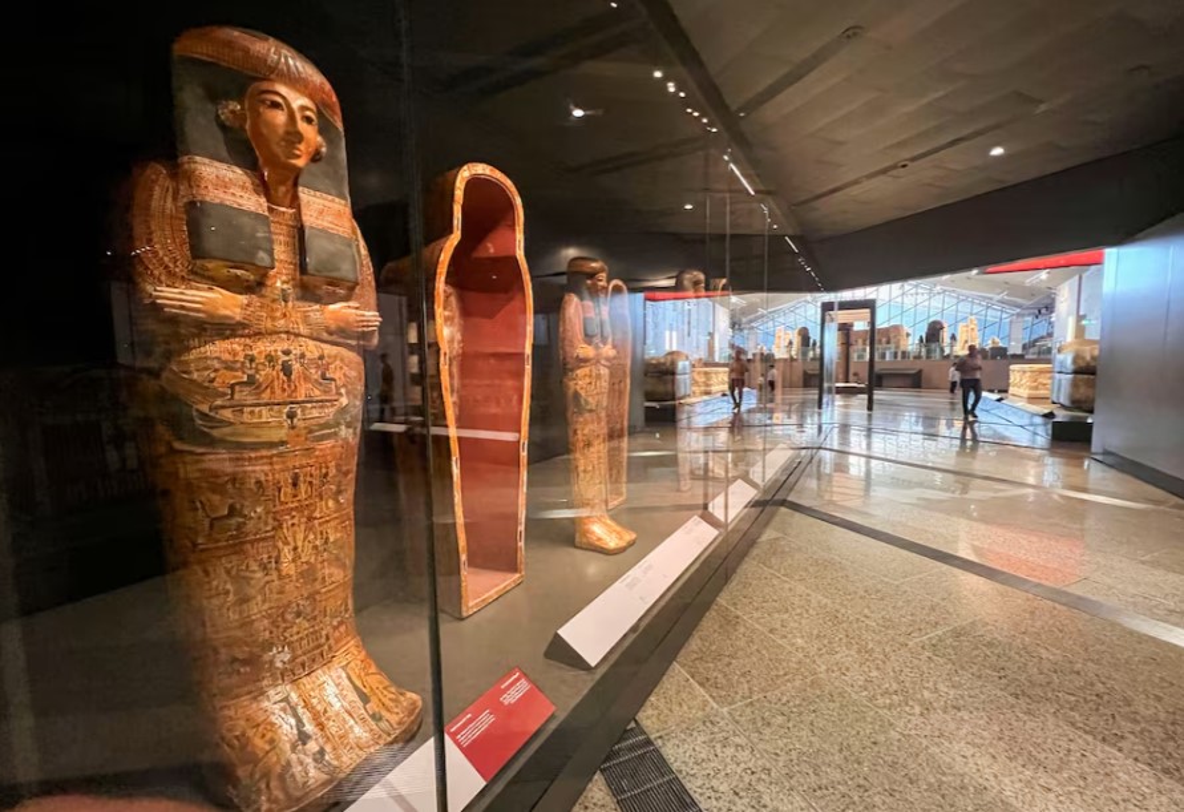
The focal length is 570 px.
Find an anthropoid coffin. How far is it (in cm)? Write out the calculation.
Position in the image: (476, 383)
Edges: (472, 164), (476, 610)
Span in pixels = sqrt((476 - 472)**2 + (610 - 164)**2) = 446 px
True span ~ 218.8 cm
Distance = focal length * true span / span in pixels = 570 * 218.8 / 446 = 279.6 cm
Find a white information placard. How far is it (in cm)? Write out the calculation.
Position in the image: (635, 593)
Edges: (573, 649), (707, 524)
Span in pixels = sqrt((707 - 573)**2 + (649 - 524)**2) = 183 px
True span ~ 83.6 cm
Distance = focal length * true span / span in pixels = 570 * 83.6 / 183 = 260.4 cm
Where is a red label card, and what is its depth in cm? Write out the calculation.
Position in the image: (500, 723)
Edges: (467, 758), (536, 686)
Span in pixels = sqrt((536 - 467)**2 + (758 - 686)**2) = 100 px
True span ~ 33.4 cm
Distance = focal length * true span / span in pixels = 570 * 33.4 / 100 = 190.4 cm
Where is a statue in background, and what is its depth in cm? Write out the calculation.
Position in the image: (589, 403)
Edges: (581, 257), (597, 549)
Span in pixels = sqrt((597 - 581)**2 + (549 - 257)**2) = 292 px
True span ~ 170.9 cm
Distance = focal length * true span / span in pixels = 570 * 170.9 / 292 = 333.6 cm
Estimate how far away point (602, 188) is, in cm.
341.1
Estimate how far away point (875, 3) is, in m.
3.495
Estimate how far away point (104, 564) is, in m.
1.951
